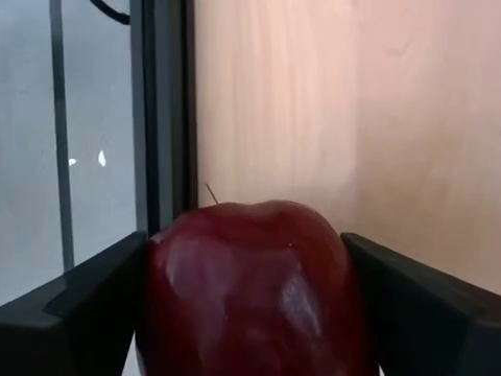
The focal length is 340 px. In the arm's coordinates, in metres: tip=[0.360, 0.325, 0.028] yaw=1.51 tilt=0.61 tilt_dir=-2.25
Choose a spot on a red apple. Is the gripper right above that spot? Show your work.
Red apple: at (245, 287)
Where the gripper would land: (248, 250)
Offset right in the picture ≈ 0.015 m
Offset up in the picture ≈ -0.002 m
Picture right, in the arm's axes = (cos(yaw), sin(yaw)) = (cos(1.51), sin(1.51)) = (0.061, 0.998)
Picture up, in the arm's axes = (-sin(yaw), cos(yaw)) = (-0.998, 0.061)
Move = offset right · picture right + offset up · picture up = 0.015 · (0.061, 0.998) + (-0.002) · (-0.998, 0.061) = (0.003, 0.015) m
Goal = tip + move = (0.360, 0.325) + (0.003, 0.015) = (0.363, 0.340) m
Length of the move = √(0.003² + 0.015²) = 0.015 m
Lined up (within 0.02 m)? 0.015 < 0.02, so yes
